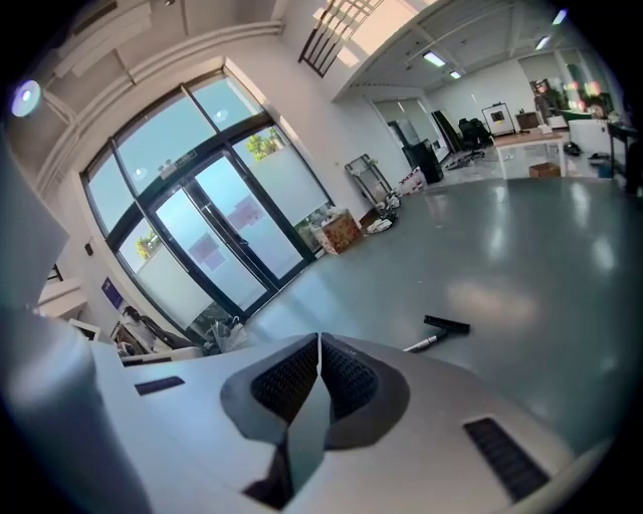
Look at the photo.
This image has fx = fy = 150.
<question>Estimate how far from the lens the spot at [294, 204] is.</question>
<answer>2.44 m</answer>
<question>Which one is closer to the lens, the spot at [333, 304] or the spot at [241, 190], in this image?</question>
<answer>the spot at [333, 304]</answer>
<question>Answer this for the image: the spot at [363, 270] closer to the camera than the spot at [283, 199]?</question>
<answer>yes</answer>
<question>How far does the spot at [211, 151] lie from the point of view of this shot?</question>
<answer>1.75 m</answer>
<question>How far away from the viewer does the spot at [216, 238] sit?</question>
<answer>2.02 m</answer>
